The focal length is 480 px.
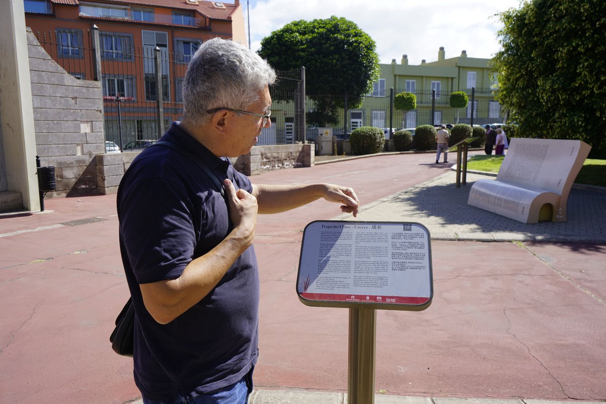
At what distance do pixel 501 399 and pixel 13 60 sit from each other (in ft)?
33.2

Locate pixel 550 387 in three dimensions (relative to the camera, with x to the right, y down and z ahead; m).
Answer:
(1.66, 1.24, 3.19)

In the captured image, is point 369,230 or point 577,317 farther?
point 577,317

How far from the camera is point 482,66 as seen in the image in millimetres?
53125

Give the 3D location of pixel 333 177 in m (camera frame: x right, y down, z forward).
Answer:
(1.05, -0.84, 16.39)

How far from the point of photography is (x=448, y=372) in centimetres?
342

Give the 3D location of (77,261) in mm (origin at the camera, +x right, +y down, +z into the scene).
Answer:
(-2950, 776, 6227)

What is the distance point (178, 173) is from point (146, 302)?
41 centimetres

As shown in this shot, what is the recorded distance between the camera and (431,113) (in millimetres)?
30891

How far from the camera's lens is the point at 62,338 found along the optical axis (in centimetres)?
399

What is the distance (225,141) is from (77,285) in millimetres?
4341

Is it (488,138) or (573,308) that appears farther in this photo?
(488,138)

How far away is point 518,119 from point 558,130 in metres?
1.35

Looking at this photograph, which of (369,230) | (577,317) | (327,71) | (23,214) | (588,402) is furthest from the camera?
(327,71)

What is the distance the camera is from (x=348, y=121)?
3353cm

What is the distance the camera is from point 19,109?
30.6ft

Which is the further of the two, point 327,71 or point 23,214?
point 327,71

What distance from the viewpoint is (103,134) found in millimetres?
12141

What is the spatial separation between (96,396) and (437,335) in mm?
2667

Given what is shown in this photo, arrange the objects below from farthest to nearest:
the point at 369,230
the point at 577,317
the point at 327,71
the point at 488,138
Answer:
the point at 327,71 > the point at 488,138 > the point at 577,317 > the point at 369,230

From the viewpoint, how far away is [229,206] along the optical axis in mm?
1720

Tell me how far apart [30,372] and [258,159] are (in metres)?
13.9

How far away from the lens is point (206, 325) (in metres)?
1.66
